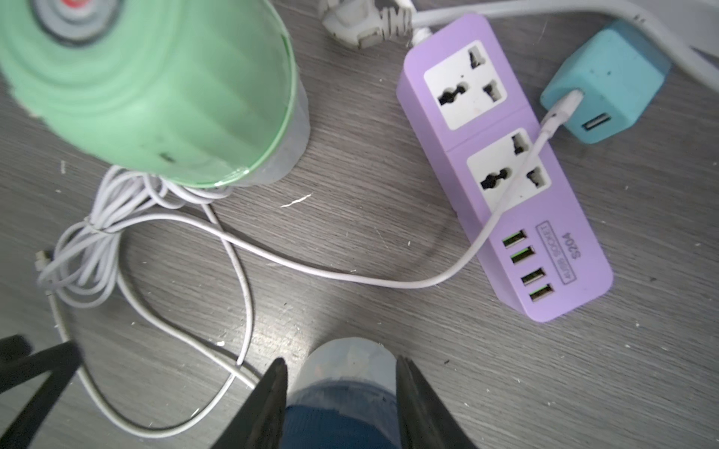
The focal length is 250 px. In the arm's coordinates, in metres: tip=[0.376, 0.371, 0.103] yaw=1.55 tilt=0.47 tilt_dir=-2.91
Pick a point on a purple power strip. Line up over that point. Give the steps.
Purple power strip: at (565, 268)
Going straight down, the gripper lands at: (363, 302)
Gap right in the picture ≈ 0.109 m
Gap up in the picture ≈ 0.030 m
Picture right, in the arm's axes = (cos(yaw), sin(yaw)) = (cos(1.55), sin(1.55)) = (0.021, 1.000)
Picture up, in the arm's axes = (-sin(yaw), cos(yaw)) = (-1.000, 0.021)
Move = gap right * picture right + gap up * picture up = 0.109 * (0.021, 1.000) + 0.030 * (-1.000, 0.021) = (-0.028, 0.110) m
Target = tip + move = (0.376, 0.371) + (-0.028, 0.110) = (0.348, 0.481) m
Distance to move = sqrt((-0.028)^2 + 0.110^2) = 0.114 m
Already lined up (within 0.02 m)? 0.114 >= 0.02, so no
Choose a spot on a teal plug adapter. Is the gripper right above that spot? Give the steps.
Teal plug adapter: at (618, 67)
Going straight down, the gripper lands at: (363, 302)
Gap right in the picture ≈ 0.128 m
Gap up in the picture ≈ 0.124 m
Picture right, in the arm's axes = (cos(yaw), sin(yaw)) = (cos(1.55), sin(1.55)) = (0.021, 1.000)
Picture up, in the arm's axes = (-sin(yaw), cos(yaw)) = (-1.000, 0.021)
Move = gap right * picture right + gap up * picture up = 0.128 * (0.021, 1.000) + 0.124 * (-1.000, 0.021) = (-0.121, 0.131) m
Target = tip + move = (0.376, 0.371) + (-0.121, 0.131) = (0.255, 0.502) m
Distance to move = sqrt((-0.121)^2 + 0.131^2) = 0.178 m
Lined up (within 0.02 m)? 0.178 >= 0.02, so no
